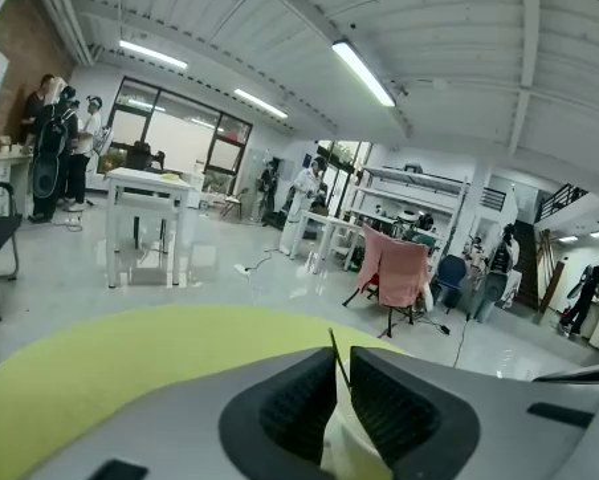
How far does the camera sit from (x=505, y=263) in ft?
6.624

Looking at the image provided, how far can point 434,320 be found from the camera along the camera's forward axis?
81.55 inches

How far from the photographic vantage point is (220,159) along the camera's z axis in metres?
5.037

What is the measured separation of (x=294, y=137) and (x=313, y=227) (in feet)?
8.326

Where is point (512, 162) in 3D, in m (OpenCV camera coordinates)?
(3.543, -1.443, 2.153)

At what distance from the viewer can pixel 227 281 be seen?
2024 mm

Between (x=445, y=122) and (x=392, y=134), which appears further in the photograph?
(x=392, y=134)

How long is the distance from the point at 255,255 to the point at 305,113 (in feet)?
11.529

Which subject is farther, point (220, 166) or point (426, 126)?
point (220, 166)

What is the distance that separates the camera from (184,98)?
416.0 centimetres

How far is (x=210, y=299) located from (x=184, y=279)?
0.406 meters

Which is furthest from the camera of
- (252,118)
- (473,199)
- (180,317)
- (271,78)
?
(252,118)

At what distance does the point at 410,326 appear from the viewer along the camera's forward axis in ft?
6.086

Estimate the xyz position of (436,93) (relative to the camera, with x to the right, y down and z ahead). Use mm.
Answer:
(1882, -2230, 2153)

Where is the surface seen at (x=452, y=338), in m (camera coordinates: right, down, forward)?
(1.675, 1.130, 1.687)

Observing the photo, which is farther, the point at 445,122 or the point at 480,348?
the point at 445,122

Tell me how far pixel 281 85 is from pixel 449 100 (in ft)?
10.576

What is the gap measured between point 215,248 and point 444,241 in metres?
3.424

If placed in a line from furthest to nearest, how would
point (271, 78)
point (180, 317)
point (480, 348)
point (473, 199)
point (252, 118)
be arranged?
1. point (252, 118)
2. point (271, 78)
3. point (473, 199)
4. point (480, 348)
5. point (180, 317)

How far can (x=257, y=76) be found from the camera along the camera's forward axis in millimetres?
3423

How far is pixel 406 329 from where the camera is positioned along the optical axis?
1.781 meters

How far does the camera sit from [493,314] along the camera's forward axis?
2.373 m

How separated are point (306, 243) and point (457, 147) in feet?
12.119
